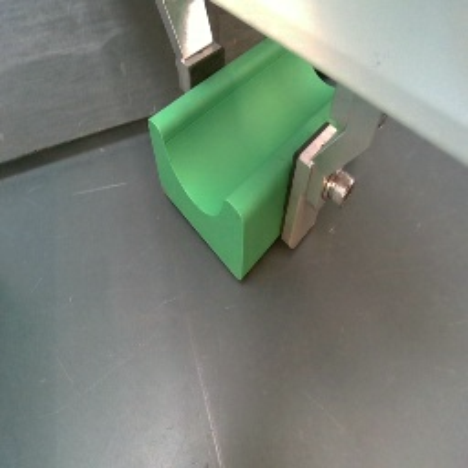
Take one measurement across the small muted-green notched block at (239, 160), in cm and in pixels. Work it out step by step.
Physical span ≈ 10.3 cm
Opposite edges: (181, 210), (328, 86)
Span in pixels = √((328 - 181)² + (210 - 86)²) = 192 px
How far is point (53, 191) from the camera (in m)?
0.159
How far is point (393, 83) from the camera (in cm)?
6.1
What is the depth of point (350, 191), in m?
0.112
